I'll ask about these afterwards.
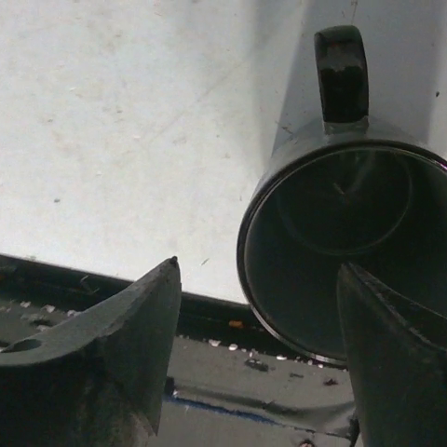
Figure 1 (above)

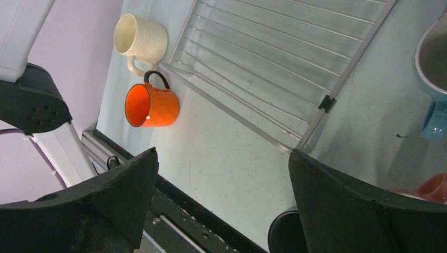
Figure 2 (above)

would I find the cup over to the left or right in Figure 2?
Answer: left
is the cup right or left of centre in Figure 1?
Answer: right
